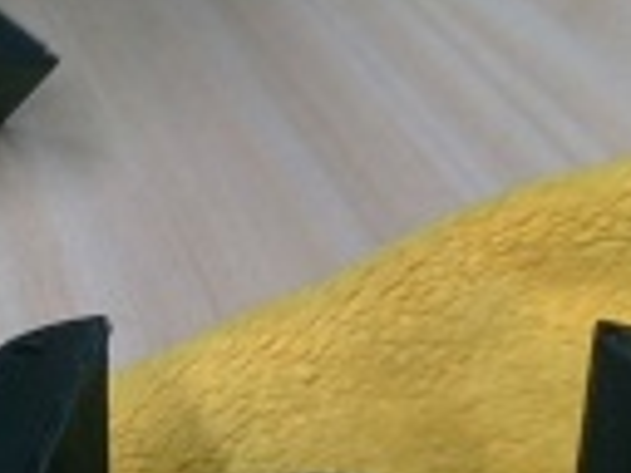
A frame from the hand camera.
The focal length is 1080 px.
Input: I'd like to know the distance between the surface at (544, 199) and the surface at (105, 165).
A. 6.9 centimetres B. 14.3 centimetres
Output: A. 6.9 centimetres
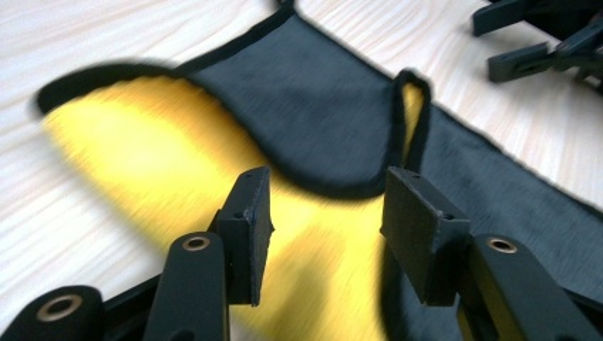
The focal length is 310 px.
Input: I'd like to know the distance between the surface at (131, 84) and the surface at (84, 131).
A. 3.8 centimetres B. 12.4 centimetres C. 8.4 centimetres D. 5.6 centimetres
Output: A. 3.8 centimetres
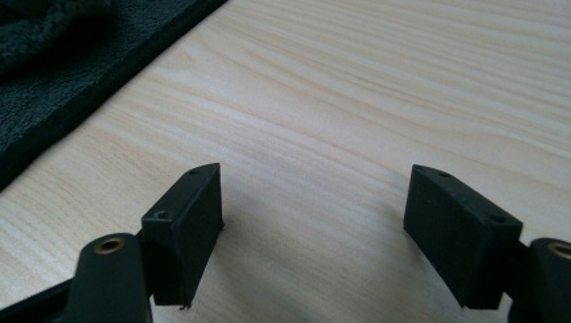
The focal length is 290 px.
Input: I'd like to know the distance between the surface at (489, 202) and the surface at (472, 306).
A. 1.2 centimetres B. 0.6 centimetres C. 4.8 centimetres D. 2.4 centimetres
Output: D. 2.4 centimetres
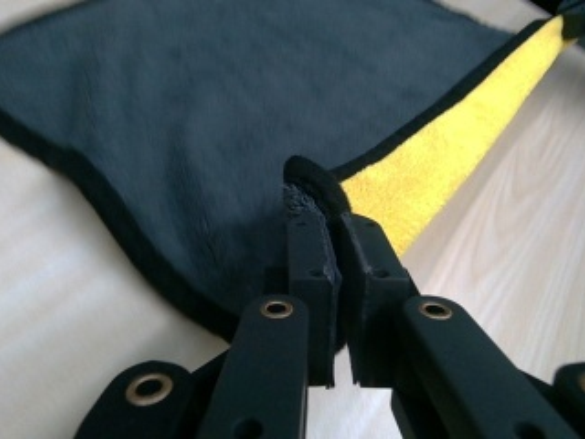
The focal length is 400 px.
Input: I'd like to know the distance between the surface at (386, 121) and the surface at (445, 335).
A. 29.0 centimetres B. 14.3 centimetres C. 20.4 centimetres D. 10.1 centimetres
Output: C. 20.4 centimetres
